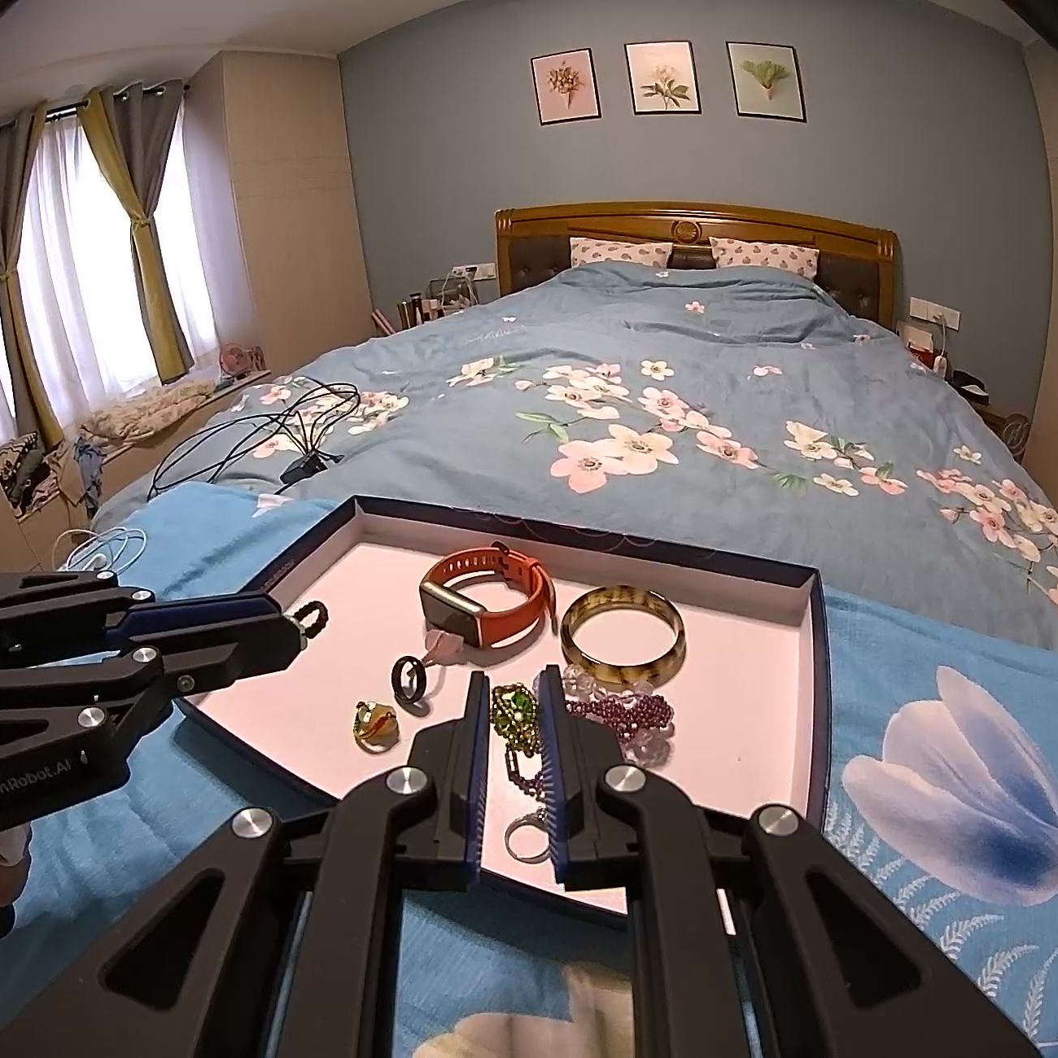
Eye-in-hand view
gripper opening for the orange smartwatch at (446,608)	69 mm
the orange smartwatch at (446,608) distance from lens	248 mm
the shallow white-lined tray at (749,696) distance to camera	207 mm
3D dist the orange smartwatch at (446,608) to the shallow white-lined tray at (749,696)	153 mm
